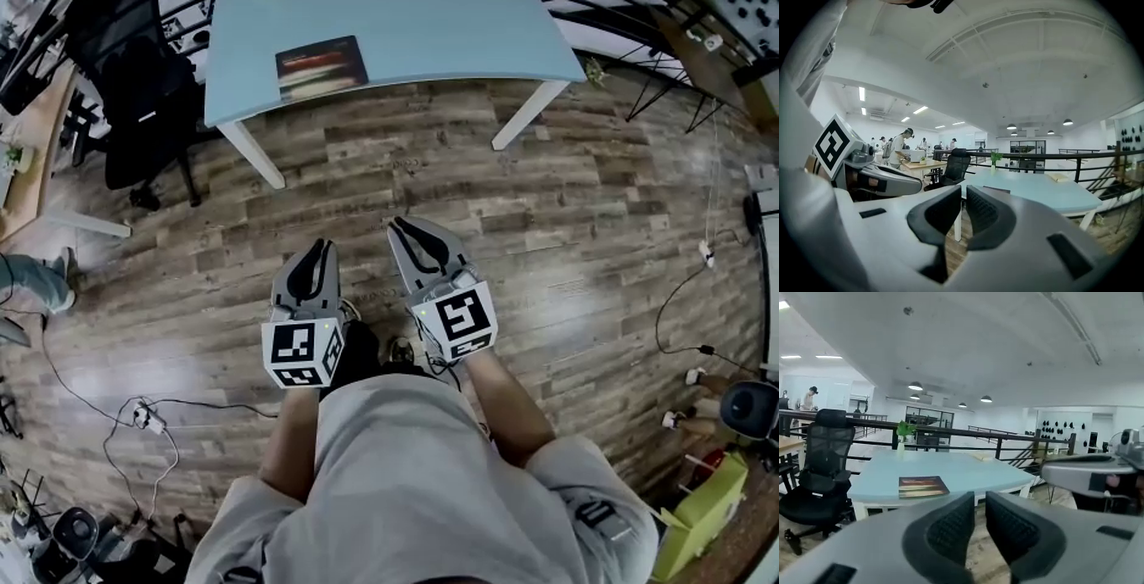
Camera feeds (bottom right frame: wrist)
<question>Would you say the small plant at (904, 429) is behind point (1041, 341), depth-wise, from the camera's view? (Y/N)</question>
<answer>N</answer>
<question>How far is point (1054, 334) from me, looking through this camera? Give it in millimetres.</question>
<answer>1930</answer>
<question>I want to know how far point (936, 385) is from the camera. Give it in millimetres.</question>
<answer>6131</answer>
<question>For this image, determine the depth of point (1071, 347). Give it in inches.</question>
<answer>82.0</answer>
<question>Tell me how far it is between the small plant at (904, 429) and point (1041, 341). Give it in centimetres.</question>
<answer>369.5</answer>
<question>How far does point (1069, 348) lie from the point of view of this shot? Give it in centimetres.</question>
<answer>215.9</answer>
